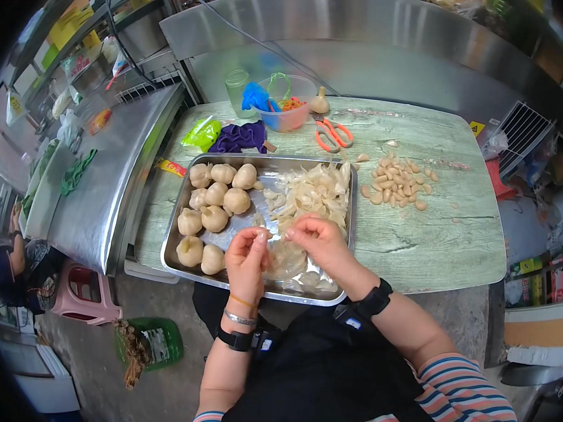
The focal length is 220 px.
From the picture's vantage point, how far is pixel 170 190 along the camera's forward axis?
1.740 ft

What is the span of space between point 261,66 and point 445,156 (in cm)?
58.9

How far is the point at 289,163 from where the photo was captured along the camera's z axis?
1.611 feet

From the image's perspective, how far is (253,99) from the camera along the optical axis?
0.477 metres

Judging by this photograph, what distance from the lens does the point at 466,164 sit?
43.0cm

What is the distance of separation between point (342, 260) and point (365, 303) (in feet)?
0.266

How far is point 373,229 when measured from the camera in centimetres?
41.7

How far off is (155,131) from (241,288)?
0.481m

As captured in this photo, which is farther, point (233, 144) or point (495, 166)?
point (495, 166)

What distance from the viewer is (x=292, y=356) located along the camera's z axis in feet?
1.169

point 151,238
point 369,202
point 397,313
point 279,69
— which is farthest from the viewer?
point 279,69

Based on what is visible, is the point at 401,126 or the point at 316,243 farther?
the point at 401,126

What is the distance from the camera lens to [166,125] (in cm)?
53.8

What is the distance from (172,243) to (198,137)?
0.911 ft

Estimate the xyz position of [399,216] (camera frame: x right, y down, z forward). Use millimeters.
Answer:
(252, 12, 415)

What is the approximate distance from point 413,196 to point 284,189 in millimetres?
290

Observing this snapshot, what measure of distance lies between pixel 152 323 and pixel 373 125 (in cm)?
114.0

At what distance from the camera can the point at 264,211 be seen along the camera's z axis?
1.509 feet

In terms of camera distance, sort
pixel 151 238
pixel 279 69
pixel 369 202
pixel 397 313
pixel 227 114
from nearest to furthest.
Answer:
pixel 397 313
pixel 369 202
pixel 151 238
pixel 279 69
pixel 227 114

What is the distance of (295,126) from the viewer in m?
0.535

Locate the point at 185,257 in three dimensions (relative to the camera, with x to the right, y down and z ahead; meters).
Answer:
(-0.199, 0.095, 0.407)

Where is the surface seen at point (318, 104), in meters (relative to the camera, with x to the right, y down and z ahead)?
(0.093, -0.280, 0.514)
